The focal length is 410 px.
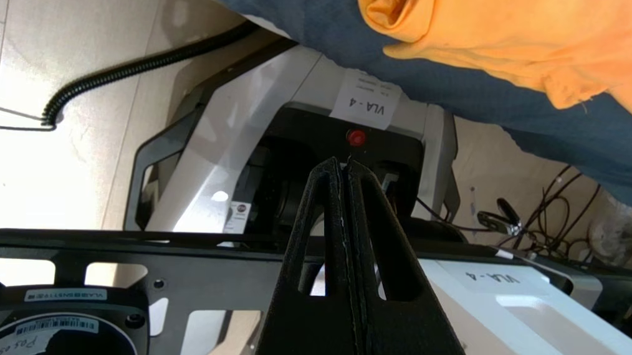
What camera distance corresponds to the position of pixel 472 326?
0.297 m

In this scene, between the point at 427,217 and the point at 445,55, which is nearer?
the point at 445,55

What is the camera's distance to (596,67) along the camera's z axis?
281 millimetres

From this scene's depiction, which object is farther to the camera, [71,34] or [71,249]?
[71,34]

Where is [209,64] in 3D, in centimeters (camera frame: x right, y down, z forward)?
(-21.2, -22.3, 79.8)

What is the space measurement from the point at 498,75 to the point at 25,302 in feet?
1.149

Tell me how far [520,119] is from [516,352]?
0.266 metres

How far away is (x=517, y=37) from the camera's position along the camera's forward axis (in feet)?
0.811

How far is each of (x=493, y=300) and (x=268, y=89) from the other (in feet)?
1.327

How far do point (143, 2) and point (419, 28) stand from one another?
0.667 metres

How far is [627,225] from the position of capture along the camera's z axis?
141.3 cm

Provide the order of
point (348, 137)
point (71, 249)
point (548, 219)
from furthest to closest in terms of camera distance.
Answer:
point (548, 219)
point (348, 137)
point (71, 249)

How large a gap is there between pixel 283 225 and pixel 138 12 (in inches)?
18.42

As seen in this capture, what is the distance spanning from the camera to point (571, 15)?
9.45 inches

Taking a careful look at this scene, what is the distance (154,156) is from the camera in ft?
1.904

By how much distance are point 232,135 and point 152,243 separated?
1.105 ft

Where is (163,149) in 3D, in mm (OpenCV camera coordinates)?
(-220, -41, 579)

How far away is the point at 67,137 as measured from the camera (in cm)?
75.9

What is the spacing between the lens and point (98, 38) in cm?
72.0

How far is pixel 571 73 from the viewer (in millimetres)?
291

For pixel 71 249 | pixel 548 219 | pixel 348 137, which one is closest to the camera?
pixel 71 249

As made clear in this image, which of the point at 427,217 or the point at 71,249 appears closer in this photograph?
the point at 71,249

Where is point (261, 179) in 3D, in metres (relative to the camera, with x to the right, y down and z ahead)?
(-0.091, 0.003, 0.667)
